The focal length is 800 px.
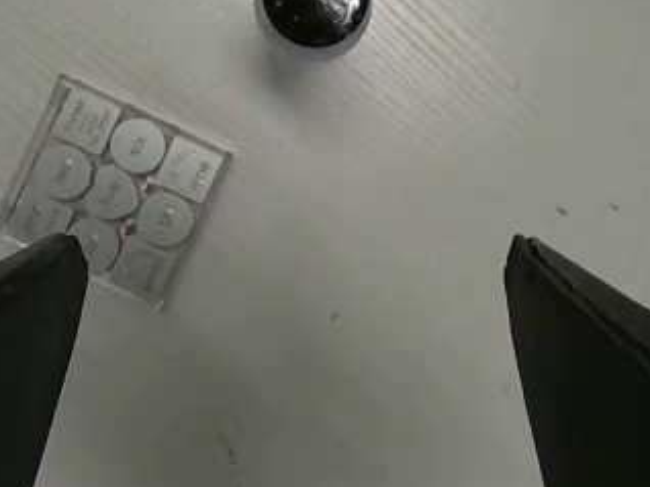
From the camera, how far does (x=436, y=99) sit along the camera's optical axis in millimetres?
306

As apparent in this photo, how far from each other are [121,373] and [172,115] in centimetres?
10.2

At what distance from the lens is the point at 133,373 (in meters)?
0.32

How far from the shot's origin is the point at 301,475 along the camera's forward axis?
12.92 inches

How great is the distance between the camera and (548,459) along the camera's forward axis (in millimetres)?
127

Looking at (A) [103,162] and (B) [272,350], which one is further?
(B) [272,350]

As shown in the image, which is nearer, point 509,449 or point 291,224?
point 291,224

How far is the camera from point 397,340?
321 millimetres

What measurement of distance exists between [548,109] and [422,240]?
71 mm

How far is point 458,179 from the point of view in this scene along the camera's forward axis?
1.022 feet

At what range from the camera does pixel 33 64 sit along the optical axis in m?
0.30

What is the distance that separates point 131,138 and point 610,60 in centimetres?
18.6

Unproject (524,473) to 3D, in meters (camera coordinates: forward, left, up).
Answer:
(0.333, -0.081, -0.092)

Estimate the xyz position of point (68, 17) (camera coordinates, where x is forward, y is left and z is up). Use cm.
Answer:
(29.4, 9.6, 8.5)

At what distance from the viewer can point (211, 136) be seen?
303mm

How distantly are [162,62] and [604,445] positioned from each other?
237 millimetres

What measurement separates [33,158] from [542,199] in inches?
7.74

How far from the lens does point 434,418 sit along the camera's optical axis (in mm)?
327

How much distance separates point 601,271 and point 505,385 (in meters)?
0.06

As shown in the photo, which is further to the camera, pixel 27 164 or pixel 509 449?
pixel 509 449

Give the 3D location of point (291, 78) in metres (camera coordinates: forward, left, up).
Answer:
(0.302, 0.013, 0.063)
